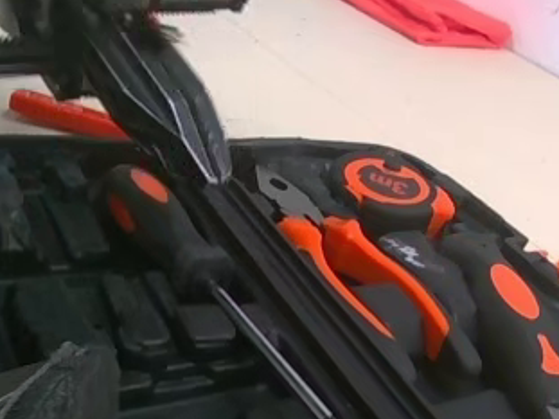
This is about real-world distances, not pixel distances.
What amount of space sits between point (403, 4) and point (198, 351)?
0.688 metres

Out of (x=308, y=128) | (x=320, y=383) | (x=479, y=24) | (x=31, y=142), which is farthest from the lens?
(x=479, y=24)

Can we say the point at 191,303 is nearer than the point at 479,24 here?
Yes

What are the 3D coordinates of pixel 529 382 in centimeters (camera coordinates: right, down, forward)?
(8.8, 6.1, 23.7)

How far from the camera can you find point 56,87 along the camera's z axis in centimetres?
29.8

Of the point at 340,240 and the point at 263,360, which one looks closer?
the point at 263,360

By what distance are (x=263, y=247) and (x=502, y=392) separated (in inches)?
4.13

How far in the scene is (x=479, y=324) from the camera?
0.880 feet

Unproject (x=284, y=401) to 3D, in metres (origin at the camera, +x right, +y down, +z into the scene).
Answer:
(0.002, 0.060, 0.214)

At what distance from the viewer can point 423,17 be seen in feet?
2.644

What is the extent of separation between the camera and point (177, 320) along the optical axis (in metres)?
0.230

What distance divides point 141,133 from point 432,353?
13.7cm

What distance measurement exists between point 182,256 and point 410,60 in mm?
507

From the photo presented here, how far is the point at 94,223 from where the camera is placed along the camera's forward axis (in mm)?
271

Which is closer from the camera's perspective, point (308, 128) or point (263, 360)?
point (263, 360)

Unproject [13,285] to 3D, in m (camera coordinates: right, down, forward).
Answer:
(-0.089, 0.026, 0.237)

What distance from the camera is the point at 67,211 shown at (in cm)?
27.2

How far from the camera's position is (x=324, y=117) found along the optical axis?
502mm

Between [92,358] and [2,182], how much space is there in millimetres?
200

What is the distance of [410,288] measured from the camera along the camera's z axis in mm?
278

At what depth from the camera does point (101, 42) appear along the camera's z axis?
26.4 centimetres

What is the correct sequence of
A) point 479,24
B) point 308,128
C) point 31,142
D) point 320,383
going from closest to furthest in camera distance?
point 320,383 → point 31,142 → point 308,128 → point 479,24

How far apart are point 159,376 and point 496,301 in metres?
0.139
